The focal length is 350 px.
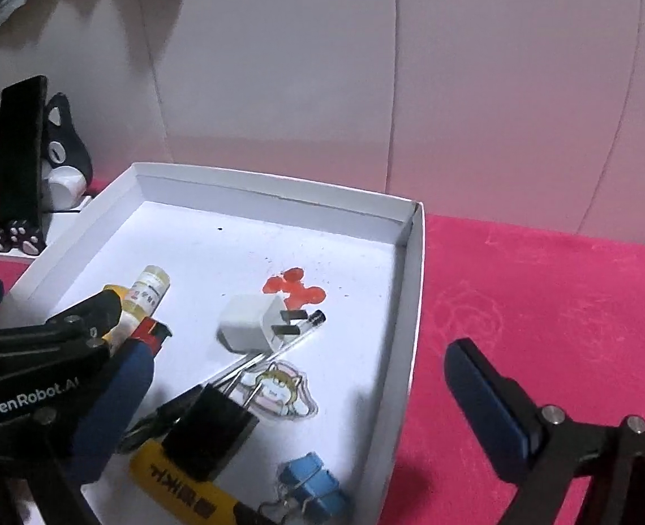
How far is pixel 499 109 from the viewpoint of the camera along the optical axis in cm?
21.4

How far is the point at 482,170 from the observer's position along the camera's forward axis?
25.1 cm

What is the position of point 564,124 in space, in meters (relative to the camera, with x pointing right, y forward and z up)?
(0.190, 0.206, 0.101)

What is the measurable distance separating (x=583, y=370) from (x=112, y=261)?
1.180ft

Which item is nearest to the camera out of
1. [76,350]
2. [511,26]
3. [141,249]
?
[76,350]

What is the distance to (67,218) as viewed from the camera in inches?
10.72

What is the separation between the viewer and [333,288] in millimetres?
233

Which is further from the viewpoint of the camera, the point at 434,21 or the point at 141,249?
the point at 141,249

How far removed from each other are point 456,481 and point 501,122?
0.236 metres

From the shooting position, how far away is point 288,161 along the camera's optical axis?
0.280 metres

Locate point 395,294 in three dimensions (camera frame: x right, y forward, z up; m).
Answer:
(0.049, 0.229, -0.022)

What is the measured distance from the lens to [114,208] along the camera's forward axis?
0.262 m

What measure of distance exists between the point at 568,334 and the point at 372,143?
0.676ft

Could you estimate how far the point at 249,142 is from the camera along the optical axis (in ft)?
0.895

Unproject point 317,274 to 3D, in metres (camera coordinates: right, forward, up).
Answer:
(-0.004, 0.241, -0.009)

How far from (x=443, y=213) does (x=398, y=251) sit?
2.61 inches

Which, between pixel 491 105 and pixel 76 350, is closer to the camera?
pixel 76 350

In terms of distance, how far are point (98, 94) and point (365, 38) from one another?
24.9 cm

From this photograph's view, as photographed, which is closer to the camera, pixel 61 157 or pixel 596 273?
pixel 596 273

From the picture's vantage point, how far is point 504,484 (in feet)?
0.454

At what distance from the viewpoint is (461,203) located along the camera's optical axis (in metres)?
0.275

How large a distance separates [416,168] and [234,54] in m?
0.167

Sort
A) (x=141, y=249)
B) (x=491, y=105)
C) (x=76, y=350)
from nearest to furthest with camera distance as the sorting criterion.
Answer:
(x=76, y=350), (x=491, y=105), (x=141, y=249)
